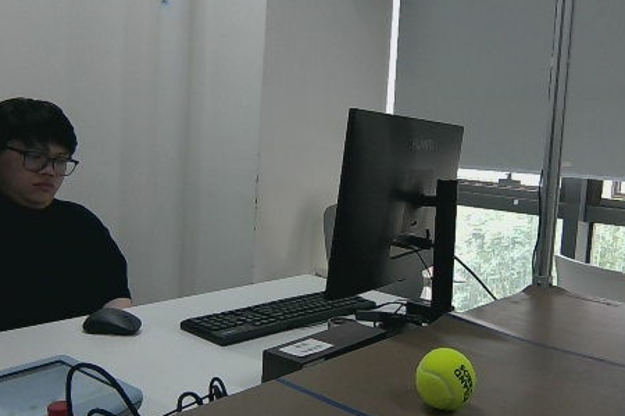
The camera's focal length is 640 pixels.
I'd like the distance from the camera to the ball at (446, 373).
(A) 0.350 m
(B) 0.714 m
(B) 0.714 m
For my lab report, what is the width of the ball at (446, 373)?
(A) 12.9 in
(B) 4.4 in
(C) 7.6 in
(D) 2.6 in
(D) 2.6 in
